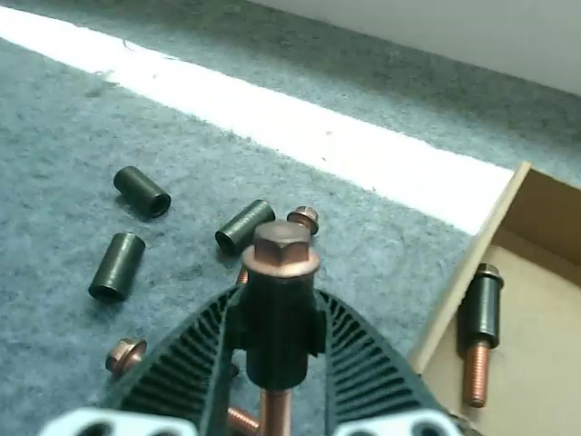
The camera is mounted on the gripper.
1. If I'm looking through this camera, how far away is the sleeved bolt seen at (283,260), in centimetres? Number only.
10.8
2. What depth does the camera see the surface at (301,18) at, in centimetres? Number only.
44.3
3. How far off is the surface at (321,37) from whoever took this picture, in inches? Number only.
16.5
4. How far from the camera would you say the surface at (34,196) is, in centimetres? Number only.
25.1
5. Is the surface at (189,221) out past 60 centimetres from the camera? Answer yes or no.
No.
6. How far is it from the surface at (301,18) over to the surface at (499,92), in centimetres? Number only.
21.7
